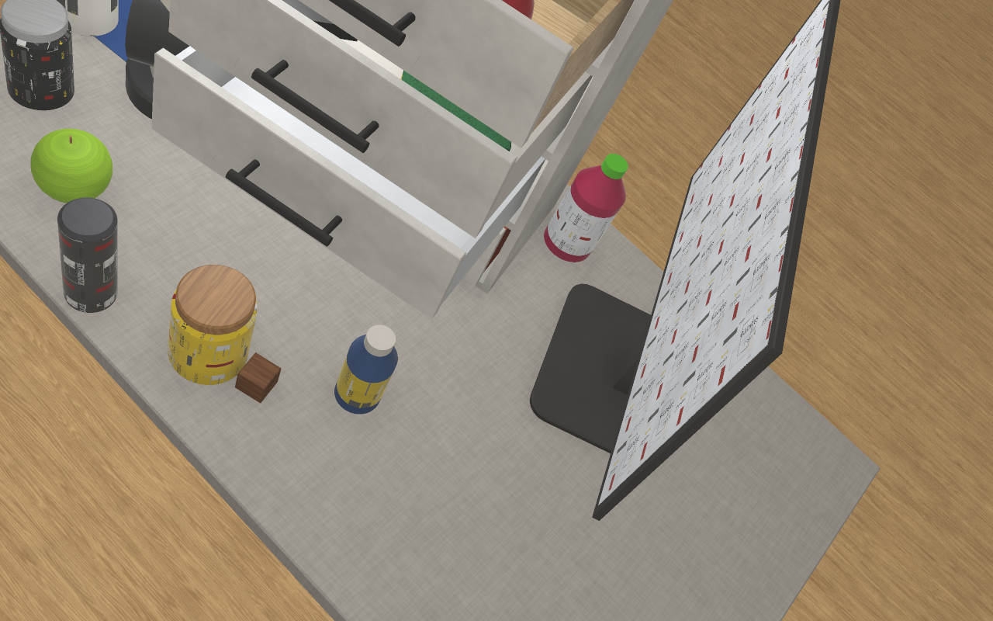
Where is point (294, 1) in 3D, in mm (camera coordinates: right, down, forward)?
(-205, -313, 954)

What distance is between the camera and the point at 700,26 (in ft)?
10.367

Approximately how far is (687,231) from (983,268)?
2227 mm

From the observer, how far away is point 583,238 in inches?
47.75

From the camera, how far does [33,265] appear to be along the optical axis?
1004mm

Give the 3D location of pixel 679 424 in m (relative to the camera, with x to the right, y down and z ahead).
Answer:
(0.153, 0.095, 0.785)

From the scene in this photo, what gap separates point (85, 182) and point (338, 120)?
1.100ft

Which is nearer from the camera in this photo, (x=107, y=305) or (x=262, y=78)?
(x=262, y=78)

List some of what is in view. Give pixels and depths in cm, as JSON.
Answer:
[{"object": "jar", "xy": [37, 53], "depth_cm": 103.9}, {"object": "can", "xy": [88, 254], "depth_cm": 90.9}]

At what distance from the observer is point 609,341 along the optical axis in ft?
3.891

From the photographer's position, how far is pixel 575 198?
3.863ft

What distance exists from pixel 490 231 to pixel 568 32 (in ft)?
0.702

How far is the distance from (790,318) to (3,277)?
1.893 m

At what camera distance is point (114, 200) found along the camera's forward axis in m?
1.080

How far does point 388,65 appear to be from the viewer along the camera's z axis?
97.2cm

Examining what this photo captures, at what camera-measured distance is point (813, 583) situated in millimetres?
2091

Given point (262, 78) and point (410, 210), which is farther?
point (410, 210)

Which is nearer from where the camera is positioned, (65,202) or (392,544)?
(392,544)
